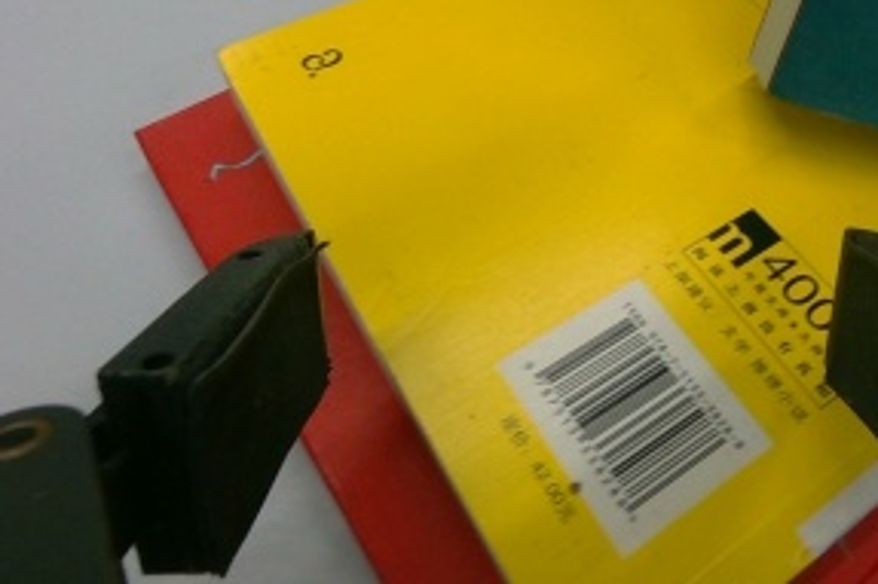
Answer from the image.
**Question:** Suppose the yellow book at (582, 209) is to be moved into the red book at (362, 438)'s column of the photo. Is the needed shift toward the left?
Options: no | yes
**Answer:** yes

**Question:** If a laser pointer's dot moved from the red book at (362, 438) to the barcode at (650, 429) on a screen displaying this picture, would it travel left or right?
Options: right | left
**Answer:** right

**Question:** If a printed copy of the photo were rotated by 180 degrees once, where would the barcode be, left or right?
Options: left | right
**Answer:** left

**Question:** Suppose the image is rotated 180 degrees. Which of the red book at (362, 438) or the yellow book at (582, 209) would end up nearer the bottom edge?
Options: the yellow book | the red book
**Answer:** the yellow book

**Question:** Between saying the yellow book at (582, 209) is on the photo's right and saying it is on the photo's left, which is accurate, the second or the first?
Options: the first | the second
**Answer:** the first

